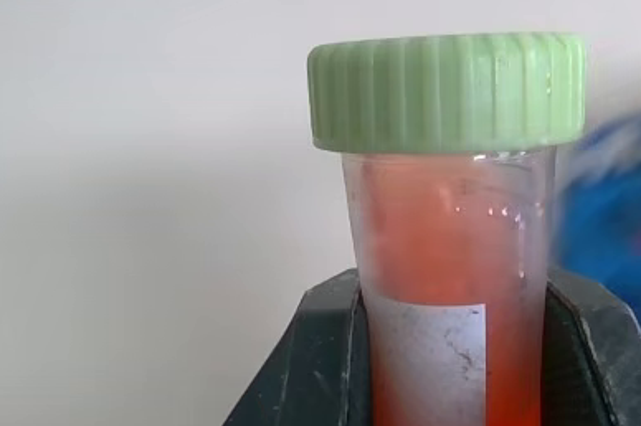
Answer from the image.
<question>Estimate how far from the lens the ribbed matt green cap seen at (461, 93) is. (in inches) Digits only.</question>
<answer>3</answer>
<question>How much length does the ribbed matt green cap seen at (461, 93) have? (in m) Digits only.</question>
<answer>0.03</answer>
